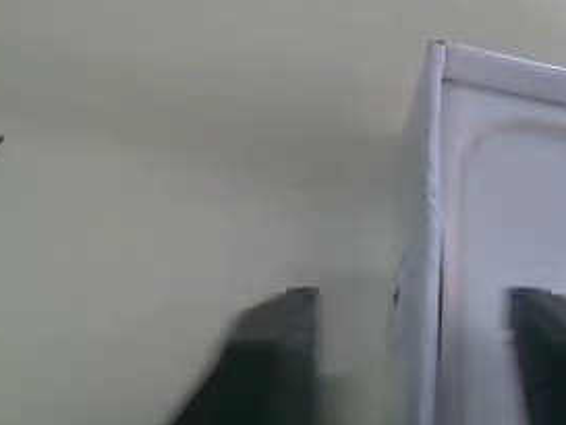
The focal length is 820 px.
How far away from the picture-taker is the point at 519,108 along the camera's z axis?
0.122 meters

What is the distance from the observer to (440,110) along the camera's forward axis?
11.9 cm

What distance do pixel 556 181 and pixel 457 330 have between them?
0.031m

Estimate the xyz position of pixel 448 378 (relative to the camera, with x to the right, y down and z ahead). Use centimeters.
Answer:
(2.0, 2.0, 9.6)

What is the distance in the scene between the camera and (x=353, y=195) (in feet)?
0.443

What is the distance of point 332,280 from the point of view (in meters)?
0.124

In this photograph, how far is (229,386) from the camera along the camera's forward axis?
0.075 metres

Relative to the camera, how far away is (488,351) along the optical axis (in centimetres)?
10.0

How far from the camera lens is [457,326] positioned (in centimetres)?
10.1

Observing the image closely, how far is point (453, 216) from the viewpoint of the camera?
4.36 inches

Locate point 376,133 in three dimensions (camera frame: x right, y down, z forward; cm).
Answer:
(1.7, -1.4, 14.4)

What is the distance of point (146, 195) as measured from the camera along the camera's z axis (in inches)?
5.13

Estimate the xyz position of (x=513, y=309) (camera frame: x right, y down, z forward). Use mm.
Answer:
(26, 11, 90)

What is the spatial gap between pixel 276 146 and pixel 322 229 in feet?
0.059
